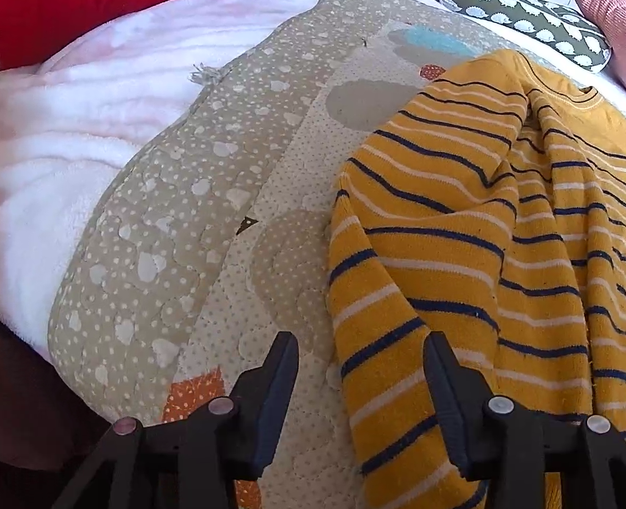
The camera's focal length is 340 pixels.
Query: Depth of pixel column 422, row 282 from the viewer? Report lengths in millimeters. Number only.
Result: 159
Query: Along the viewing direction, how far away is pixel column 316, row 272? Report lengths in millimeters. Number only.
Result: 180
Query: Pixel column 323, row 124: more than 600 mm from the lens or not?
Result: no
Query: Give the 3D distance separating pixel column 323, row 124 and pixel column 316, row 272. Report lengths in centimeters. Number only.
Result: 13.2
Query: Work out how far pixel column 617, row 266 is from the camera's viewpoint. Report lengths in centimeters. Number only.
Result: 18.4
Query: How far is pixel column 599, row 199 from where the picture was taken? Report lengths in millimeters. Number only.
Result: 181
